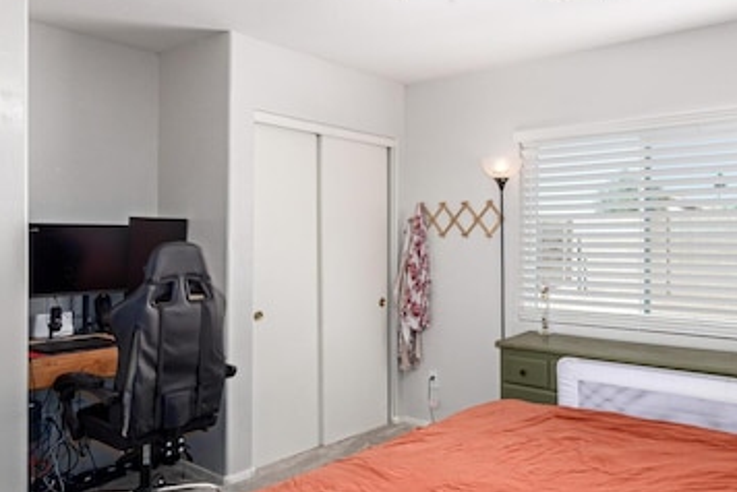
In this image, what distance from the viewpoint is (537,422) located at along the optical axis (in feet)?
7.68

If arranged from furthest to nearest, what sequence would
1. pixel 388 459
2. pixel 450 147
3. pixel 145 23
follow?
pixel 450 147 → pixel 145 23 → pixel 388 459

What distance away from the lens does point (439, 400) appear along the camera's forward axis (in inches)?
177

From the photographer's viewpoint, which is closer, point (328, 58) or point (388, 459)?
point (388, 459)

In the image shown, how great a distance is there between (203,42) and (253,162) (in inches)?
31.1

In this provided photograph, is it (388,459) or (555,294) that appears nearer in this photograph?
(388,459)

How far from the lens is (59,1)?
11.0 feet

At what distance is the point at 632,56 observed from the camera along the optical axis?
141 inches

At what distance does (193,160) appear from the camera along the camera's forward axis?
12.9 ft

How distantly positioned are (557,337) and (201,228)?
2253 mm

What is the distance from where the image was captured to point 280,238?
4.03m

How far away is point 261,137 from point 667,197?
2447 millimetres

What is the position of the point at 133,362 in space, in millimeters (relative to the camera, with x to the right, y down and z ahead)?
(-999, 506, 2847)

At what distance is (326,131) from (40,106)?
1619 mm

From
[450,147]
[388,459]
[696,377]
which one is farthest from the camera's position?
[450,147]

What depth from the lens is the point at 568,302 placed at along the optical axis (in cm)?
389

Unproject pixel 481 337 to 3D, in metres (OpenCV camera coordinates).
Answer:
(0.79, 0.64, 4.28)

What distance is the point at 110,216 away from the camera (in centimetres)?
403

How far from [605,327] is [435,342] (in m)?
1.29

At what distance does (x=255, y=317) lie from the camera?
386 cm

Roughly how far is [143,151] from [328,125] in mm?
1174

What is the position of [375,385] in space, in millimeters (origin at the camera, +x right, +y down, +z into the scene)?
(70, 1032, 4641)

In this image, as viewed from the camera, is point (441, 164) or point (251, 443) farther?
point (441, 164)
